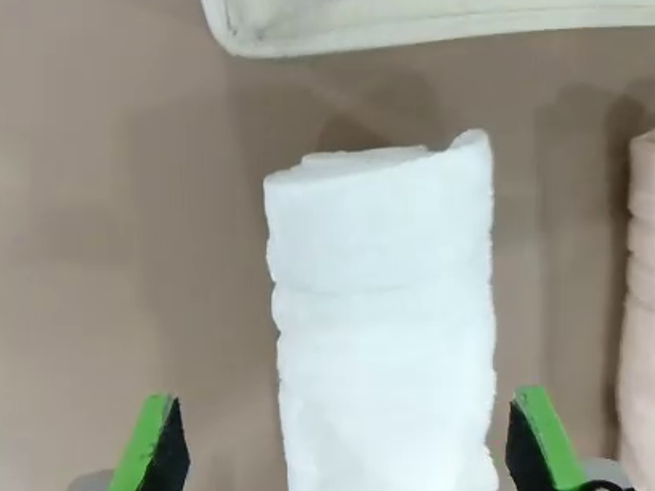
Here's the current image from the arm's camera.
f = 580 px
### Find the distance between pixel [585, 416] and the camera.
roughly 287 mm

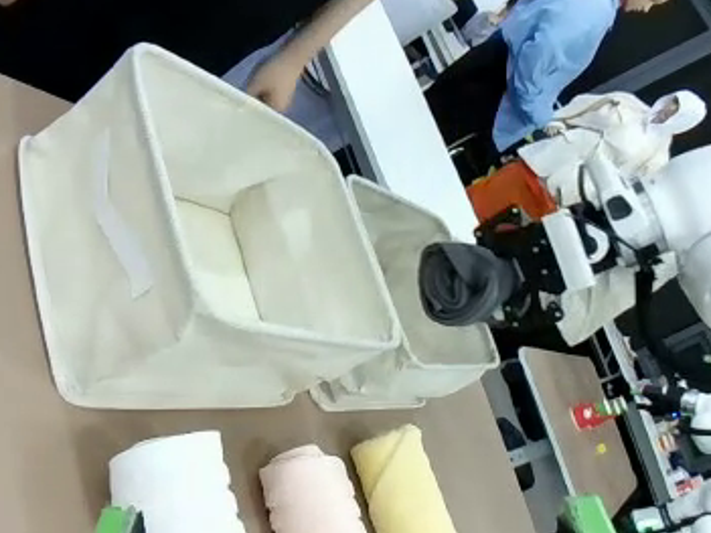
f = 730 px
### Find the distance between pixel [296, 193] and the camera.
roughly 703 mm

